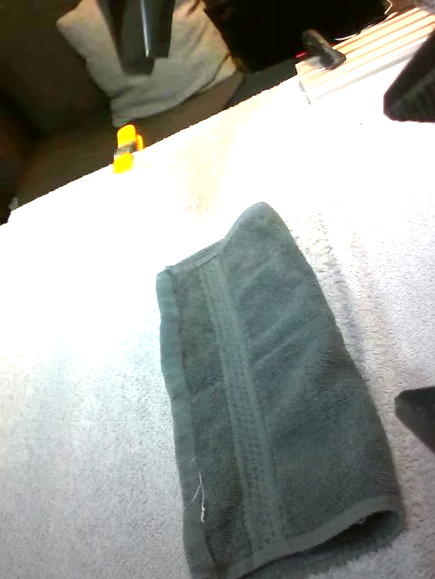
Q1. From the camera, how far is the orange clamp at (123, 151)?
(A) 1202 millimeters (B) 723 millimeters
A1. B

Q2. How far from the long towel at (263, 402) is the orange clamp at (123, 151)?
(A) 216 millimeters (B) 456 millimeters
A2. B

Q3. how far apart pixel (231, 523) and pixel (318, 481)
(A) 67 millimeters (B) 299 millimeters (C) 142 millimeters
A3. A

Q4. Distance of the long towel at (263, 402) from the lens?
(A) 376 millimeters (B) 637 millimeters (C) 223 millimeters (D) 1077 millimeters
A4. A

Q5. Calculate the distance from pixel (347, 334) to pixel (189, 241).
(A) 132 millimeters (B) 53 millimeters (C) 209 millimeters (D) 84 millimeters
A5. C

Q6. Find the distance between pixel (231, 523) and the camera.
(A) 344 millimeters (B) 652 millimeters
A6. A

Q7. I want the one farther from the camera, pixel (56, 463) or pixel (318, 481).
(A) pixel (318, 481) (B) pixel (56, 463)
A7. B

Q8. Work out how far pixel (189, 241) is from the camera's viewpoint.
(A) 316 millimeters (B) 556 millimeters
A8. B

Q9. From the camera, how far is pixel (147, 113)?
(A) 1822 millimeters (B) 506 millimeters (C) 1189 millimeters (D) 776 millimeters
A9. C

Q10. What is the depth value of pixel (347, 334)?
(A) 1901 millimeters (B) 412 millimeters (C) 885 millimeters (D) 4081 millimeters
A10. B

